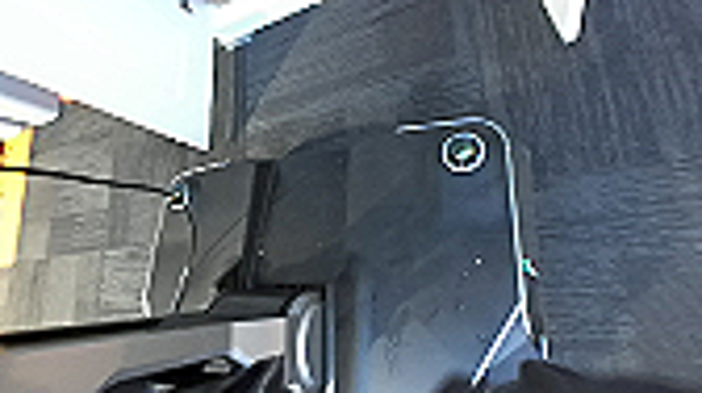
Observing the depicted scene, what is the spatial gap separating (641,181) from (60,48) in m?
1.097

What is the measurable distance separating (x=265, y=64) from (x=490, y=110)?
0.645 meters

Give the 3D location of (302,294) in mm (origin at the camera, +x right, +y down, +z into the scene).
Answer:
(-49, 122, 470)

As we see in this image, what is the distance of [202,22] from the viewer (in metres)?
1.078

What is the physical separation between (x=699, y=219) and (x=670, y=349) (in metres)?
0.212

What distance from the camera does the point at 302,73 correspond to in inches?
39.04

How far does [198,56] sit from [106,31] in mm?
279

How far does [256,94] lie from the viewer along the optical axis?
3.445 feet

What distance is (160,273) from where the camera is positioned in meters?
0.687

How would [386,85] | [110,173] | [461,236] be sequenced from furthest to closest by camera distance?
[110,173], [386,85], [461,236]

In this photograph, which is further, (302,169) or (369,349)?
(302,169)

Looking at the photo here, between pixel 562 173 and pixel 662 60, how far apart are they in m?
0.255

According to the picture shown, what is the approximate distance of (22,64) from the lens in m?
0.640

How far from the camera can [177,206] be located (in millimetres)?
717

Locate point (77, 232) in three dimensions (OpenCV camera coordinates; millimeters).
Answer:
(-957, 117, 1317)

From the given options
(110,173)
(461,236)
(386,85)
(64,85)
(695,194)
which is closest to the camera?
(461,236)

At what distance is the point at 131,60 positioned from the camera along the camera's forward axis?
2.780 ft

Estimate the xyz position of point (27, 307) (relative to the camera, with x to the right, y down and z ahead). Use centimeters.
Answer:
(-118.7, 40.7, 136.9)

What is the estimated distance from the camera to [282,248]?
613 mm

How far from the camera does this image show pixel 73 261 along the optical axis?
4.252 feet

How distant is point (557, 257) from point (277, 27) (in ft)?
3.053

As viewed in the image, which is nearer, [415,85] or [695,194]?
[695,194]
